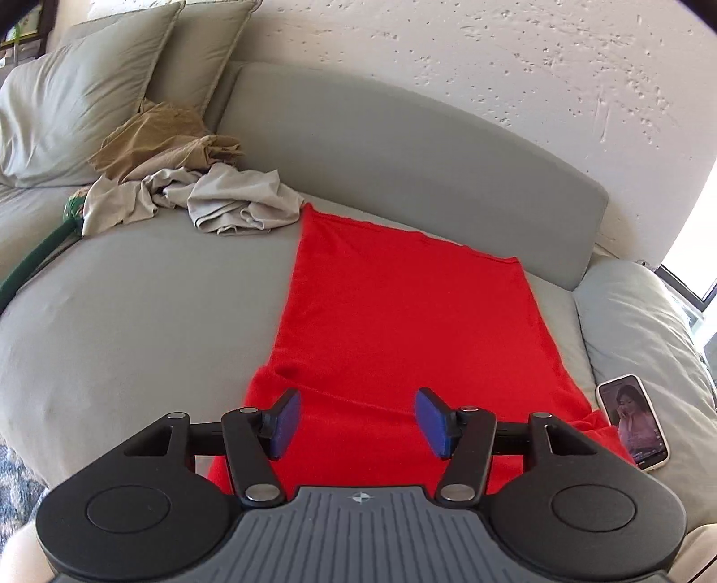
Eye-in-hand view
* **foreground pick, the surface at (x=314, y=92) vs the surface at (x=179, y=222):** The surface at (x=179, y=222)
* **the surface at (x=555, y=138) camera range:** 0.590 metres
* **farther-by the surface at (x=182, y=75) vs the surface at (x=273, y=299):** 0.127 metres
